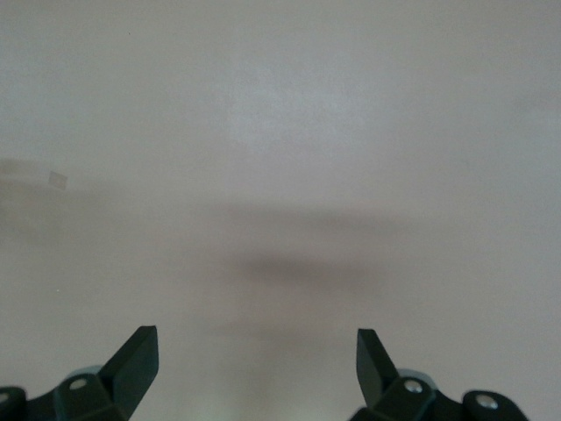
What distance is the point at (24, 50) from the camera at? approximately 20.8 inches
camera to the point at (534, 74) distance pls approximately 19.6 inches
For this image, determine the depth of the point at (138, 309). approximately 23.2 inches
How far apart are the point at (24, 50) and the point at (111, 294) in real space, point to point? approximately 16.4 inches
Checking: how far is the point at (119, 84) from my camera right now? approximately 20.8 inches
